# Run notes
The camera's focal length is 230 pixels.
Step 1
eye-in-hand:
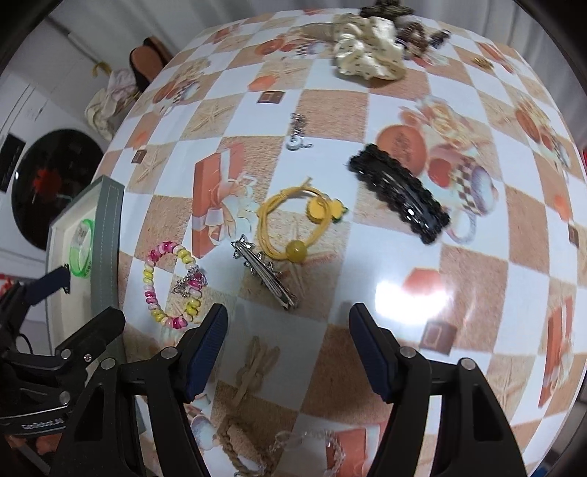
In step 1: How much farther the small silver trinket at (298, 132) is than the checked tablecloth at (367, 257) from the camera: 3.3 cm.
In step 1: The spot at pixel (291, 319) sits 14.1 cm from the camera.
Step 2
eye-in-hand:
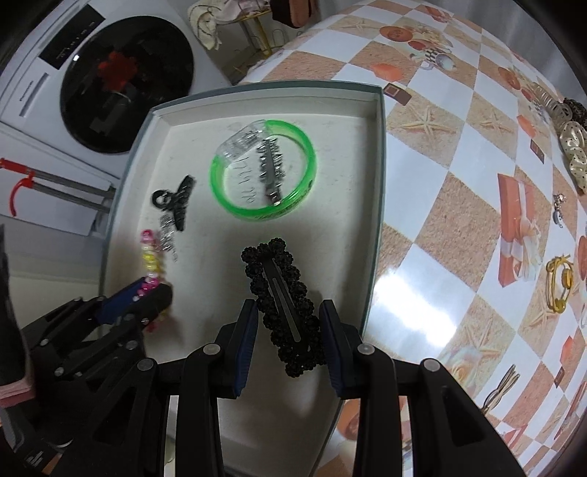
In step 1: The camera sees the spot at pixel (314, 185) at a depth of 15.6 cm.
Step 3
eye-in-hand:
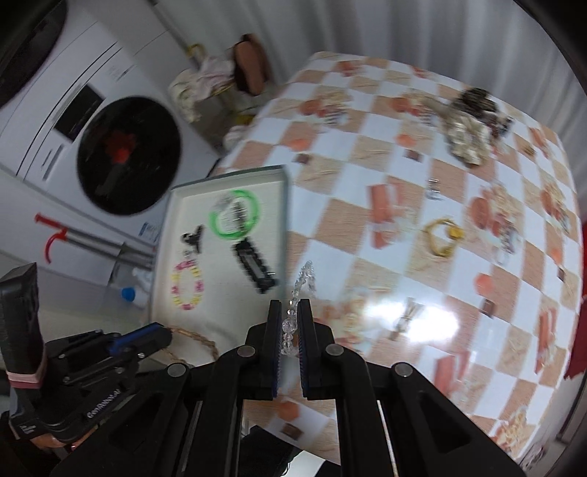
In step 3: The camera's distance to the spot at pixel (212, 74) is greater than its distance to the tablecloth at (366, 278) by 37.9 cm.
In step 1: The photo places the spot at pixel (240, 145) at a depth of 18.2 cm.
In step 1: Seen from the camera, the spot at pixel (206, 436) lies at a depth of 13.4 cm.
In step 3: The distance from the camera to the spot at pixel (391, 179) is 29.1 cm.
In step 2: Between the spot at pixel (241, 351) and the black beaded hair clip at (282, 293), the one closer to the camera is the spot at pixel (241, 351).
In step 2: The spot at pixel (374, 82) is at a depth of 15.3 cm.
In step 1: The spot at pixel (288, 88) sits 18.7 cm from the camera.
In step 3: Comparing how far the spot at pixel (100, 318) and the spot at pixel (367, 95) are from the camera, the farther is the spot at pixel (100, 318).
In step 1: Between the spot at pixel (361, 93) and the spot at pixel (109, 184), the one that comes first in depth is the spot at pixel (361, 93).
